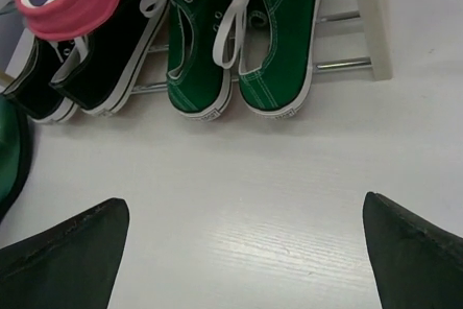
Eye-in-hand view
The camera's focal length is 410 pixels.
### How far is the green sneaker at (278, 5) from where the fingertips are? Answer in mm. Just the number.
285

### Q: how far are the fingertips from the chrome rod at (362, 63)? Answer in mm. Just the number.
297

